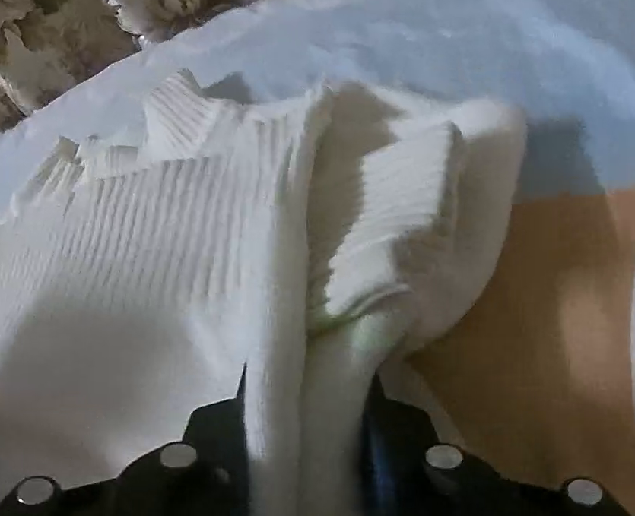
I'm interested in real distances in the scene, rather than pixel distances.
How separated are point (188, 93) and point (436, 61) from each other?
0.432 feet

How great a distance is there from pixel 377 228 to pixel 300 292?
0.03 m

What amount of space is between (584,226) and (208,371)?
5.15 inches

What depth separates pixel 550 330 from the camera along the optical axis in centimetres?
12.3

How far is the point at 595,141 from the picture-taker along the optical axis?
147mm

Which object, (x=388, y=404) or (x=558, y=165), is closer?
(x=388, y=404)

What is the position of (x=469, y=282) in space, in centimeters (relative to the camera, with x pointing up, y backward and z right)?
(-0.7, -12.6, 4.2)

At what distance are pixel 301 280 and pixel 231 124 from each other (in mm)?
130

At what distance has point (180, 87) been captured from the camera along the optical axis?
9.53 inches

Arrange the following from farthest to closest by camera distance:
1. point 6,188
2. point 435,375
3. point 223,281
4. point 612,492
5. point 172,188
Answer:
point 6,188 → point 172,188 → point 223,281 → point 435,375 → point 612,492

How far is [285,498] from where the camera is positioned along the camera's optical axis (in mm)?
85

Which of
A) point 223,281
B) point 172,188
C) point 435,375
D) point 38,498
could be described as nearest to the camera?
point 38,498

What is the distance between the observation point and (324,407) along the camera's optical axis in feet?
0.33

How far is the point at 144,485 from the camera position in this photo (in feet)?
0.23

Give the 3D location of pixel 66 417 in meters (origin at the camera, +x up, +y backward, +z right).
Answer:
(-0.063, -0.158, -0.098)

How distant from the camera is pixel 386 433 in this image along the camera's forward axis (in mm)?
86

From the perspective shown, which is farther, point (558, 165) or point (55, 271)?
point (55, 271)

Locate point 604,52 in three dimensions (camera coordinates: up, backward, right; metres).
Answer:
(0.089, -0.163, 0.126)

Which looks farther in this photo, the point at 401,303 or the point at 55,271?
the point at 55,271

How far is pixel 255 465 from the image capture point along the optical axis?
8.6 cm

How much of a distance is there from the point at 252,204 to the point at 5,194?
0.973 feet

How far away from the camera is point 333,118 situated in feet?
0.55

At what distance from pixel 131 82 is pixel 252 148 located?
0.21 meters
